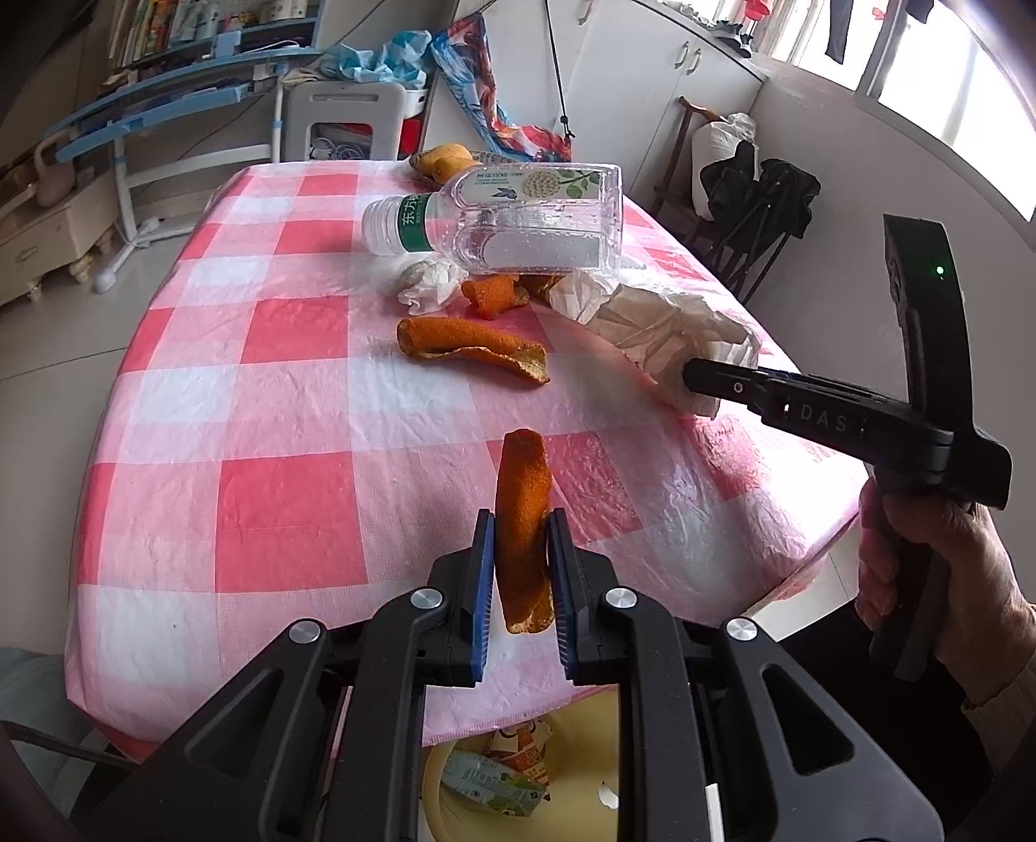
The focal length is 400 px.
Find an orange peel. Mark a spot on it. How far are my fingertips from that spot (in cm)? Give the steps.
Where the fingertips would meet: pixel (514, 525), depth ≈ 13.1 cm
Orange peel: pixel (426, 337), depth ≈ 17.9 cm
Forward = object depth - fingertip depth = 17.9 - 13.1 = 4.8 cm
Right of the fingertips ≈ -4.1 cm
Down from the fingertips ≈ -7.3 cm
Total distance = sqrt(forward^2 + right^2 + down^2) = sqrt(4.8^2 + (-4.1)^2 + (-7.3)^2) = 9.7 cm
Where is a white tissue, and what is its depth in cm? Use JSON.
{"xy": [433, 279], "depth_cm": 20.3}
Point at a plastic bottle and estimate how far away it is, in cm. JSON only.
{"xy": [498, 217], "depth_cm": 18.7}
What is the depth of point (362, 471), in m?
0.142
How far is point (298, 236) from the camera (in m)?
0.233
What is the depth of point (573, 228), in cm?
18.7
